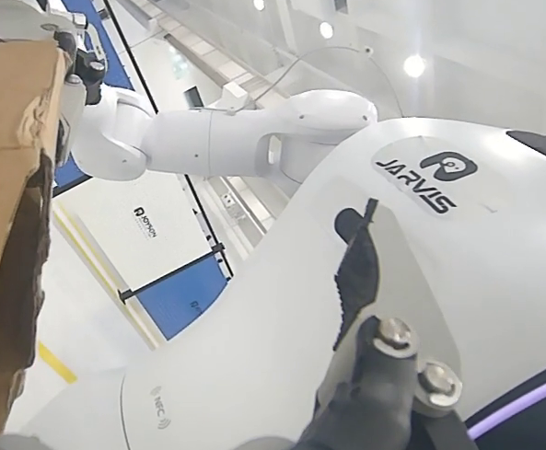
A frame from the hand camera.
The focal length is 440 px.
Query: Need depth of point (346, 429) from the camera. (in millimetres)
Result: I'd say 74 mm.
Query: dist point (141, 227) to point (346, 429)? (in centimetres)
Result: ~387.7 cm
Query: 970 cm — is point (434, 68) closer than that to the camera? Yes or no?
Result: yes
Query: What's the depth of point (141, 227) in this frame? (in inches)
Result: Estimated at 148.8 in.
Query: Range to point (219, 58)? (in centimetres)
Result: Approximately 694.9 cm.
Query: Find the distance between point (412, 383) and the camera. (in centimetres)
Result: It's 8.5 cm away.
